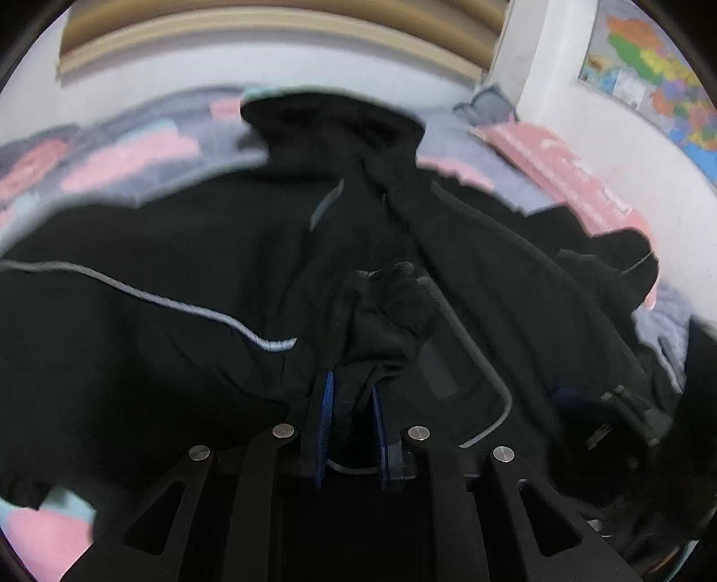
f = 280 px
distance between the surface at (x=164, y=451) and the surface at (x=126, y=266) ... 13 centimeters
the surface at (x=278, y=384) depth ... 12 centimeters
closer one (the surface at (x=146, y=216), the surface at (x=126, y=266)) ... the surface at (x=126, y=266)
more remote of the surface at (x=263, y=402) and the surface at (x=275, y=304) ... the surface at (x=275, y=304)
the surface at (x=402, y=482) z distance from camera ... 6 centimeters
dist the surface at (x=278, y=384) to the surface at (x=275, y=304) ... 5 centimeters
3D dist the surface at (x=402, y=482) to the surface at (x=146, y=216) ... 24 centimeters
